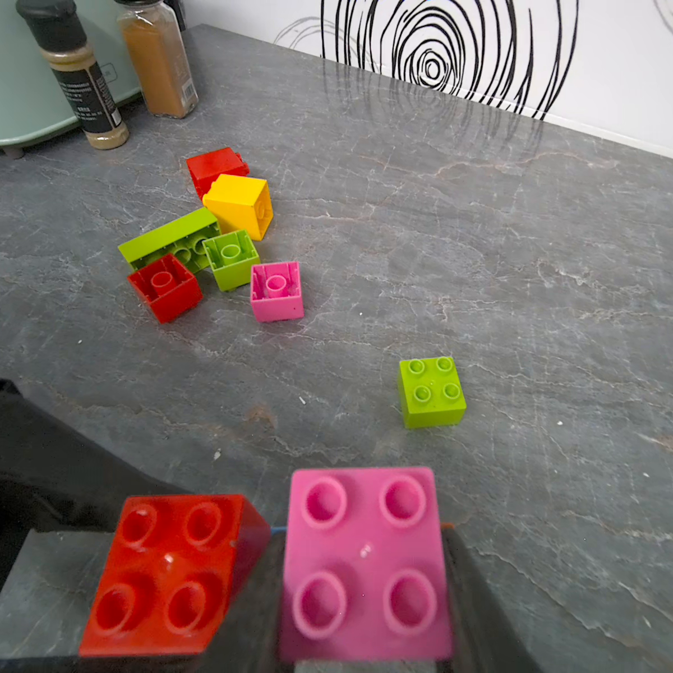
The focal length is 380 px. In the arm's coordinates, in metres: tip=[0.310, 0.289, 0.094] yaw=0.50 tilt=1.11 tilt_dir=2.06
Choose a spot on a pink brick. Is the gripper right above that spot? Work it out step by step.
Pink brick: pixel (363, 559)
Spot straight below the gripper: (364, 549)
Offset right in the image ≈ -0.001 m
Offset up in the image ≈ -0.005 m
Image right, in the arm's axes = (cos(yaw), sin(yaw)) = (cos(0.50), sin(0.50)) = (0.878, 0.479)
Image up, in the arm's axes = (-sin(yaw), cos(yaw)) = (-0.479, 0.878)
Move = offset right × image right + offset up × image up = -0.001 × (0.878, 0.479) + (-0.005) × (-0.479, 0.878) = (0.002, -0.005) m
New position = tip + move = (0.310, 0.289) + (0.002, -0.005) = (0.312, 0.284) m
Distance to move = √(0.002² + (-0.005)²) = 0.005 m
Lined up (within 0.02 m)? 0.005 < 0.02, so yes
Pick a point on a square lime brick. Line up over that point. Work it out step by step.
Square lime brick: pixel (431, 391)
Spot straight below the gripper: (364, 549)
Offset right in the image ≈ 0.038 m
Offset up in the image ≈ 0.085 m
Image right, in the arm's axes = (cos(yaw), sin(yaw)) = (cos(0.50), sin(0.50)) = (0.878, 0.479)
Image up, in the arm's axes = (-sin(yaw), cos(yaw)) = (-0.479, 0.878)
Move = offset right × image right + offset up × image up = 0.038 × (0.878, 0.479) + 0.085 × (-0.479, 0.878) = (-0.007, 0.093) m
New position = tip + move = (0.310, 0.289) + (-0.007, 0.093) = (0.303, 0.382) m
Distance to move = √((-0.007)² + 0.093²) = 0.093 m
Lined up already (within 0.02 m)? 0.093 ≥ 0.02, so no
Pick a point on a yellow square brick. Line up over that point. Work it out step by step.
Yellow square brick: pixel (236, 199)
Spot straight below the gripper: (364, 549)
Offset right in the image ≈ -0.096 m
Offset up in the image ≈ 0.229 m
Image right, in the arm's axes = (cos(yaw), sin(yaw)) = (cos(0.50), sin(0.50)) = (0.878, 0.479)
Image up, in the arm's axes = (-sin(yaw), cos(yaw)) = (-0.479, 0.878)
Move = offset right × image right + offset up × image up = -0.096 × (0.878, 0.479) + 0.229 × (-0.479, 0.878) = (-0.194, 0.155) m
New position = tip + move = (0.310, 0.289) + (-0.194, 0.155) = (0.116, 0.444) m
Distance to move = √((-0.194)² + 0.155²) = 0.248 m
Lined up already (within 0.02 m)? 0.248 ≥ 0.02, so no
